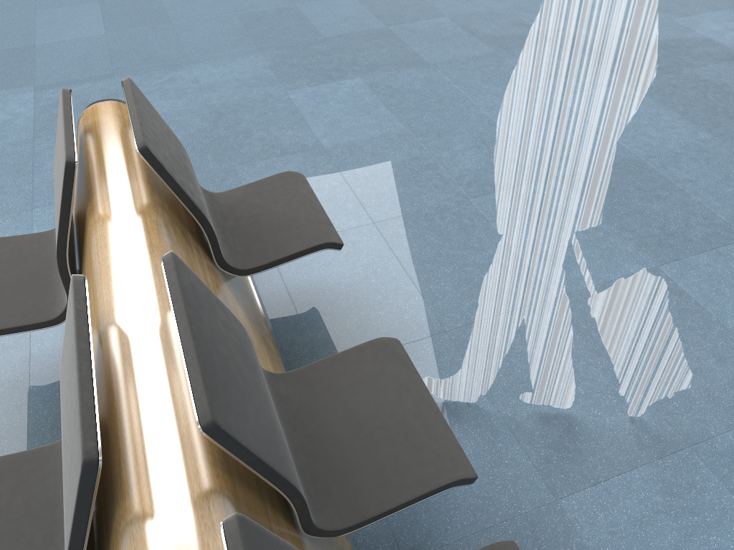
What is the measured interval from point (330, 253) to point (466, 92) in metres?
1.70

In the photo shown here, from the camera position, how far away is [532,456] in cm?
200

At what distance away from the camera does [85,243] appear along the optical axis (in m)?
1.80

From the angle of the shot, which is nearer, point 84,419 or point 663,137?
point 84,419

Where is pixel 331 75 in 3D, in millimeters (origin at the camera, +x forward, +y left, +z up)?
(4116, 230, 1293)

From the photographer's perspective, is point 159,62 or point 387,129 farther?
point 159,62

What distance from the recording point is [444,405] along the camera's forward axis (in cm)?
215

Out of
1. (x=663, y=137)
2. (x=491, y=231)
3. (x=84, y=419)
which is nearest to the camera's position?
(x=84, y=419)

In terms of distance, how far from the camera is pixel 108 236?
1.61 meters

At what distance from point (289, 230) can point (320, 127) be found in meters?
1.53

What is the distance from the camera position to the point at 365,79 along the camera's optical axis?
4.07 meters

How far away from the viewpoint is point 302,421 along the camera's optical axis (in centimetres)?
165

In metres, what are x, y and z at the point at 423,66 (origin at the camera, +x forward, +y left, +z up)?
(4.18, -0.38, 1.37)

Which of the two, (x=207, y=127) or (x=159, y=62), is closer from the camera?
(x=207, y=127)

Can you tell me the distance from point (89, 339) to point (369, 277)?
5.06 ft

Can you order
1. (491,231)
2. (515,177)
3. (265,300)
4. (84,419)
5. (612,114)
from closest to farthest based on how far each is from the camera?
(84,419) < (612,114) < (515,177) < (265,300) < (491,231)

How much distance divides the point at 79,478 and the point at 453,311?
1683mm

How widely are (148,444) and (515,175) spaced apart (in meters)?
1.02

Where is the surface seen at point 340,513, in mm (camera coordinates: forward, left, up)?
(1463, 62, -549)

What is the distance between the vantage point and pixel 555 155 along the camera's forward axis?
1500mm

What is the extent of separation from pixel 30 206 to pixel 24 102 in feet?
4.00

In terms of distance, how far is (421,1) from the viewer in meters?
5.12

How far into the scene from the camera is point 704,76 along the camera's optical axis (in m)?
3.98
